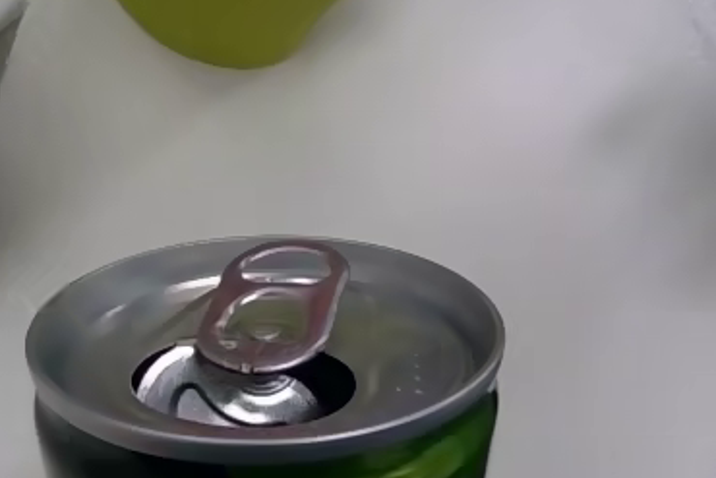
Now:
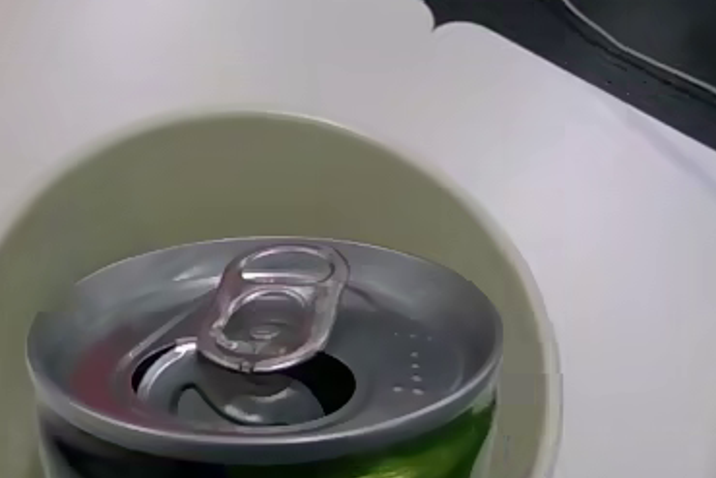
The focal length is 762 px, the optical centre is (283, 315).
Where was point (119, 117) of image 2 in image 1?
out of view
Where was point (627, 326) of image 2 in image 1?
[562, 2]
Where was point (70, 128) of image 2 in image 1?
out of view
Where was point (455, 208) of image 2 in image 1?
out of view
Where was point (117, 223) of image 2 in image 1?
out of view
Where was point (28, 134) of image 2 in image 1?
out of view
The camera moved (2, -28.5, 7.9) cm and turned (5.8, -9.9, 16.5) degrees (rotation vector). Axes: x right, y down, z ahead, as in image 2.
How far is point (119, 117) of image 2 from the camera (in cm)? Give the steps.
Match in image 1: out of view, so can't triangulate
Depth ≈ 59.1 cm
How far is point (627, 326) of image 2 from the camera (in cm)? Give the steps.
Match in image 1: (562, 2)
Lens distortion: small
With the camera's turn undone = (562, 2) rotated by (-5.8, 9.9, -16.5) degrees = (609, -16)
Parallax in y = -16 - 326 = -342 px
Pixels from centre = -16 - 315 = -331 px
Depth = (focal length * move down - pixels from centre * move ahead) / parallax = (762 * (-28.5) - (-331) * 7.9) / (-342) = (-21717 - (-2614.9)) / (-342) = -19102.1 / (-342) = 55.9 cm
